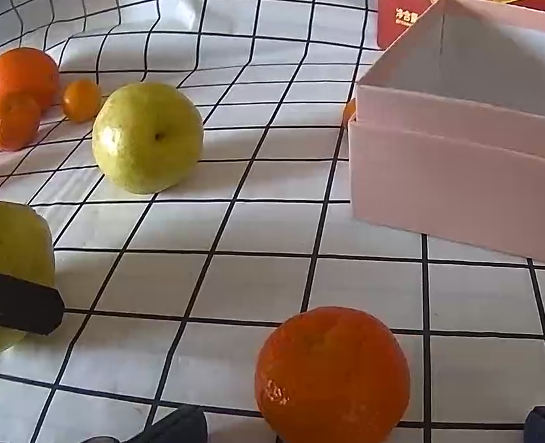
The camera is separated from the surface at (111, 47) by 41.4 cm.
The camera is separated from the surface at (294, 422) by 12.4 cm.
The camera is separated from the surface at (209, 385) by 16.5 cm.
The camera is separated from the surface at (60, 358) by 18.5 cm.
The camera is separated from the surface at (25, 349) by 19.1 cm.
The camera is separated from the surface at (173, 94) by 24.5 cm.
